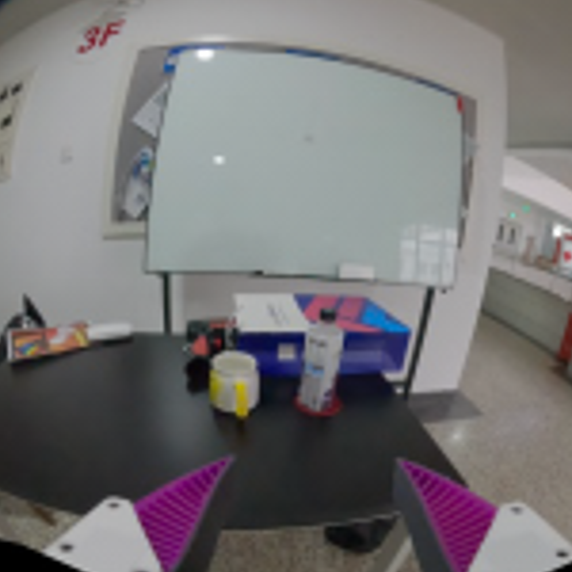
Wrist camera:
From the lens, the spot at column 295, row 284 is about 162.6 cm away.
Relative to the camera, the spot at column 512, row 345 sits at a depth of 329.8 cm.
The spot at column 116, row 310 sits 157.9 cm from the camera.
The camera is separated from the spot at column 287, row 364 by 71.4 cm.
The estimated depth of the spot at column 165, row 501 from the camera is 9.6 cm.
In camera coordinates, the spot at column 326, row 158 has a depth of 114.9 cm.
